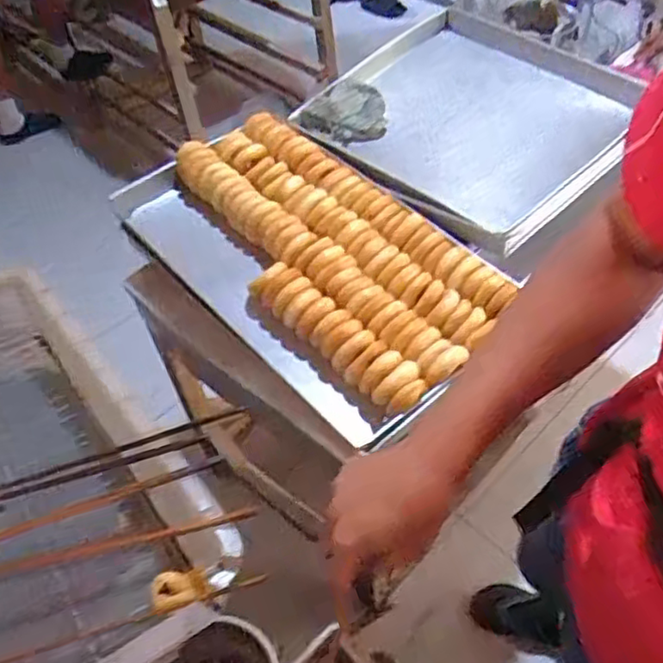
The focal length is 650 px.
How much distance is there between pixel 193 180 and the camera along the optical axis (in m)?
1.20

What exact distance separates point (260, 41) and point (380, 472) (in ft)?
7.97

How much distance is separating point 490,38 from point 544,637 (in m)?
2.09

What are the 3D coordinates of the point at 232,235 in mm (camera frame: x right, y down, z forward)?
(-172, -166, 1128)

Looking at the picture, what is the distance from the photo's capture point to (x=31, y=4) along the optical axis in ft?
7.48

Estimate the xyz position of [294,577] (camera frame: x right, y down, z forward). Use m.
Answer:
(-0.058, 0.389, 1.030)

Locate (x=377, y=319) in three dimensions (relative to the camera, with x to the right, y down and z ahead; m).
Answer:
(0.067, -0.017, 0.947)

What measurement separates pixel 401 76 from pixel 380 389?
30.30 inches

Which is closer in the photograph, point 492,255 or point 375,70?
point 492,255

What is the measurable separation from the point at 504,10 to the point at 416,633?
2.31 m

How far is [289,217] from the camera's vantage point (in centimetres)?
106.7

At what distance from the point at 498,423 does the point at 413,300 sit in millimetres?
473

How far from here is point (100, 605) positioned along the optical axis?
2.563ft

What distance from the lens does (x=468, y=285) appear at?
38.69 inches

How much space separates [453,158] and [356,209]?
250mm

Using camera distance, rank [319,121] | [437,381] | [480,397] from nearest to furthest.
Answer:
[480,397] → [437,381] → [319,121]

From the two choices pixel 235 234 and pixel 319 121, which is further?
pixel 319 121

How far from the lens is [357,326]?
0.94 m

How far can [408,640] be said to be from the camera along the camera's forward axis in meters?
1.34

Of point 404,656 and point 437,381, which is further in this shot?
point 404,656

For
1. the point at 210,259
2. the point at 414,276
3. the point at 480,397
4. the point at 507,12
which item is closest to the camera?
the point at 480,397

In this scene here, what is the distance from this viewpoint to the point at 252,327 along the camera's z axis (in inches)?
40.54

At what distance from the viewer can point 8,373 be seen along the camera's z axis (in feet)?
3.19
